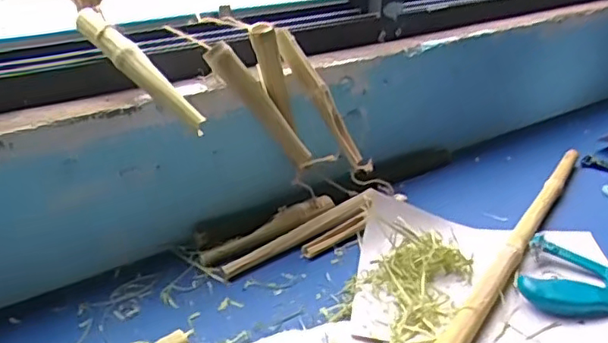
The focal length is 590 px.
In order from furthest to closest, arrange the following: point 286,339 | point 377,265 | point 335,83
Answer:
point 335,83
point 377,265
point 286,339

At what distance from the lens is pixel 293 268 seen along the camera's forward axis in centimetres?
66.8

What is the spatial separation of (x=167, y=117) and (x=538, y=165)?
1.834ft

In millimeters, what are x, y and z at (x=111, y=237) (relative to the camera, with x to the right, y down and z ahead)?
(-211, 73, 650)

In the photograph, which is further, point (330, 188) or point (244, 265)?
point (330, 188)

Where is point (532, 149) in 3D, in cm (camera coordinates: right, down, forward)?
(35.9, -3.4, 93.4)

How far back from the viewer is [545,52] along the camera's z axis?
0.971 m

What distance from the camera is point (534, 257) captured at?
675mm

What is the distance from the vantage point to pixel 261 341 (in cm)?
56.1

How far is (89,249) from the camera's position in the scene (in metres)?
0.638

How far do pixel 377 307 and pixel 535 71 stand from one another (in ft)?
1.831

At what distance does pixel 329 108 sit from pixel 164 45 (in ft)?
0.669

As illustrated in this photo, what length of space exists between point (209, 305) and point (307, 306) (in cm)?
10.0

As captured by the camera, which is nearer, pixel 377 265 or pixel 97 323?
pixel 97 323

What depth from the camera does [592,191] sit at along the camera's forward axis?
32.91 inches

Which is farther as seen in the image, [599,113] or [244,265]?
[599,113]

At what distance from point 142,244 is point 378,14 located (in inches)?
17.60

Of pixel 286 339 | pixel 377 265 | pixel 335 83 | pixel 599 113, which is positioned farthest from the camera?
pixel 599 113

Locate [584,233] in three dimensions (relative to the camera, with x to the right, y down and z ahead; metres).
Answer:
(0.349, 0.077, 0.739)

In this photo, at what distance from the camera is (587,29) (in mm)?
1000

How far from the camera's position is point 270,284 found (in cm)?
64.3

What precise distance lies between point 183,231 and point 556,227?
48.1cm

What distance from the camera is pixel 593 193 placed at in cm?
83.3
